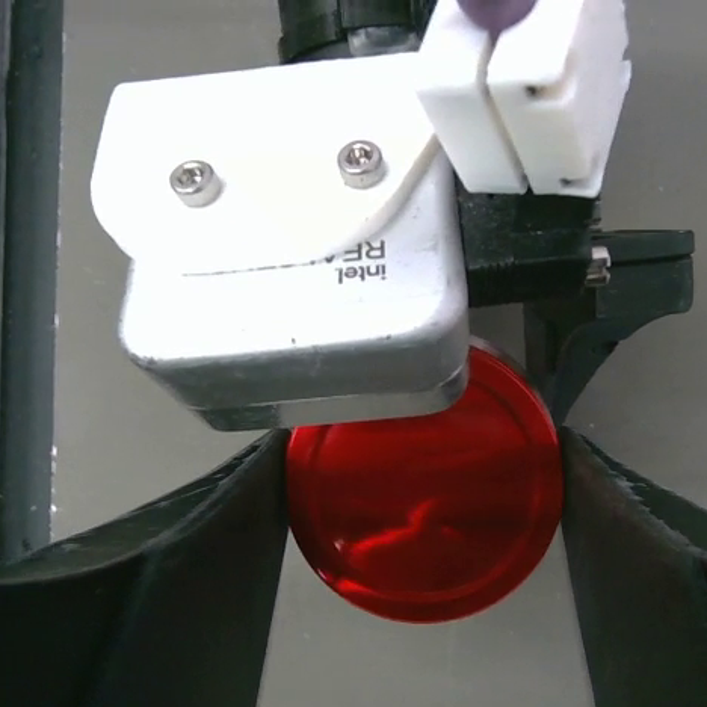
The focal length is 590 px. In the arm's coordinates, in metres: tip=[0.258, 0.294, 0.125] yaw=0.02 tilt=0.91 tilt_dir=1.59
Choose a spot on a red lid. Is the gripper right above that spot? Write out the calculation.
Red lid: at (422, 517)
Spot straight below the gripper: (426, 447)
Gap right in the image: about -0.001 m
Gap up in the image: about -0.014 m
Image right, in the arm's axes = (cos(yaw), sin(yaw)) = (cos(0.02), sin(0.02)) = (1.000, 0.020)
Image up, in the arm's axes = (-sin(yaw), cos(yaw)) = (-0.020, 1.000)
Move = gap right * image right + gap up * image up = -0.001 * (1.000, 0.020) + (-0.014) * (-0.020, 1.000) = (-0.001, -0.014) m
New position = tip + move = (0.258, 0.294) + (-0.001, -0.014) = (0.257, 0.280) m
Length of the move = sqrt((-0.001)^2 + (-0.014)^2) = 0.014 m
Lined up (within 0.02 m)? 0.014 < 0.02, so yes
